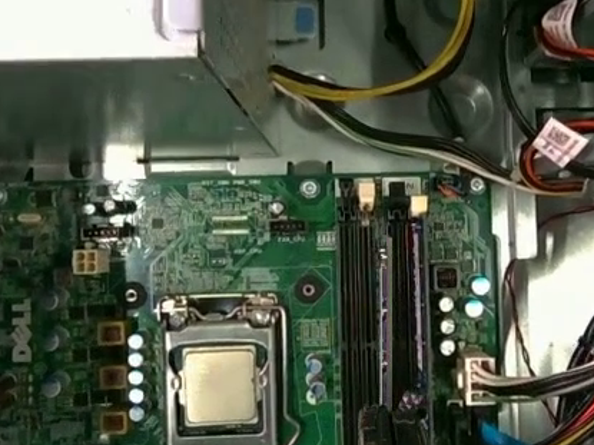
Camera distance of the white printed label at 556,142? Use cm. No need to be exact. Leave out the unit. 18
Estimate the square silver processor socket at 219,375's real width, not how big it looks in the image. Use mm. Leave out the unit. 31
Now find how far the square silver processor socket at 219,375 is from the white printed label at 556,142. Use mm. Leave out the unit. 160
